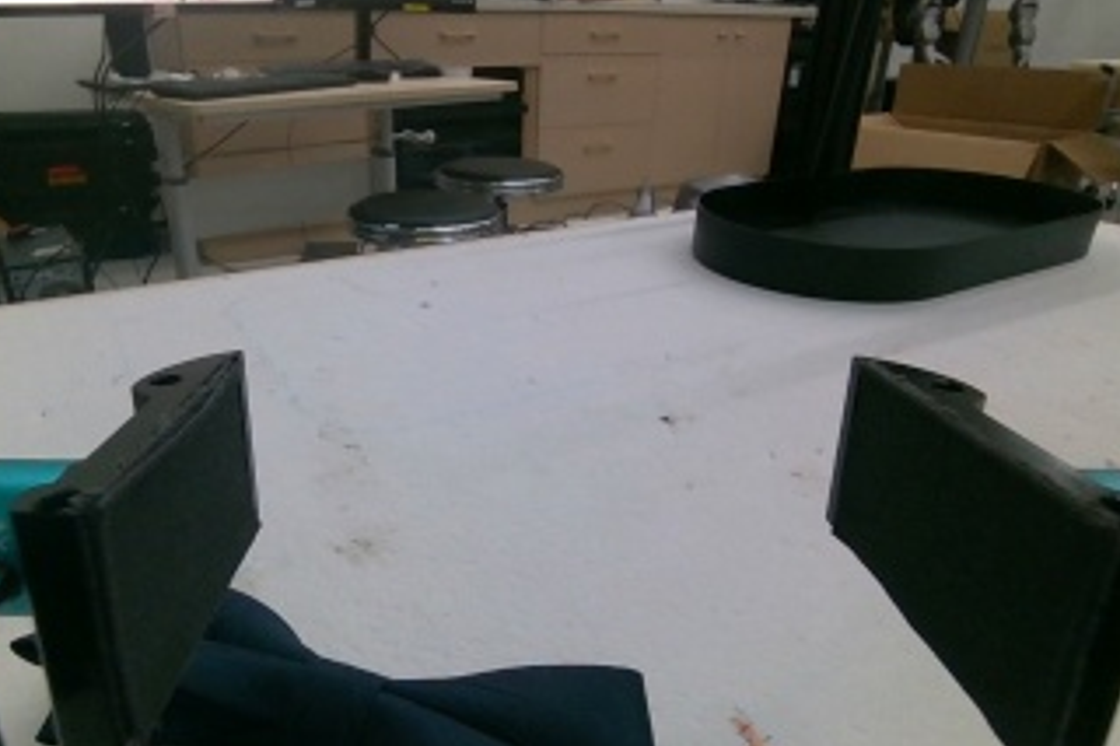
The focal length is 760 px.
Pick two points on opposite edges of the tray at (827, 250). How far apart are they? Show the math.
True size ≈ 24.5 cm
Edge pixels: (694, 234), (1090, 234)
Apparent size = 1090 - 694 = 396 px
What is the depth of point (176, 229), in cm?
185.0
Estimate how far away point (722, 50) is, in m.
3.069
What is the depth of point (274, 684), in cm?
14.5
